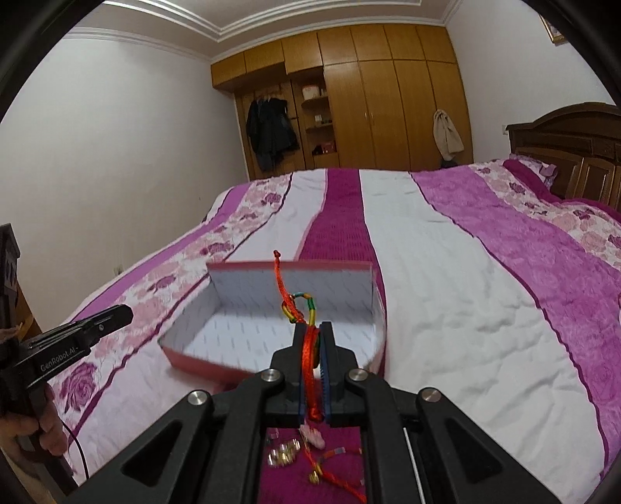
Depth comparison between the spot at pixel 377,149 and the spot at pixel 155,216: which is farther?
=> the spot at pixel 377,149
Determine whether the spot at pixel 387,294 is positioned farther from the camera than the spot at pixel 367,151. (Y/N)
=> N
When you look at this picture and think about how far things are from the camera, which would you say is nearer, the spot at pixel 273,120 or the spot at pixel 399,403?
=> the spot at pixel 399,403
